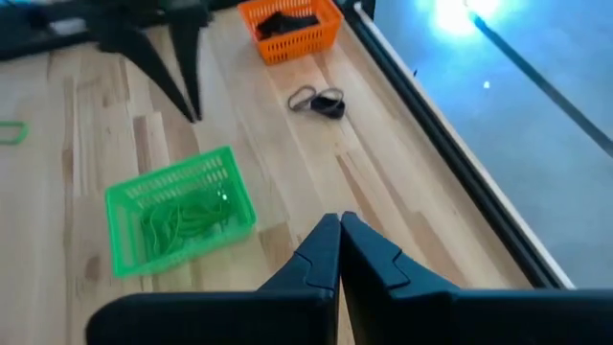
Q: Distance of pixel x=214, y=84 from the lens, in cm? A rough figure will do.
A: I'd estimate 51 cm.
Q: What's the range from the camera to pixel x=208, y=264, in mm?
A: Looks like 370 mm.
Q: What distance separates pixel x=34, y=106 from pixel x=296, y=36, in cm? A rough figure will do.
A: That's roughly 44 cm.
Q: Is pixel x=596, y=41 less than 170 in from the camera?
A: Yes.
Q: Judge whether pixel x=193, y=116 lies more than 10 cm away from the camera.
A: Yes.
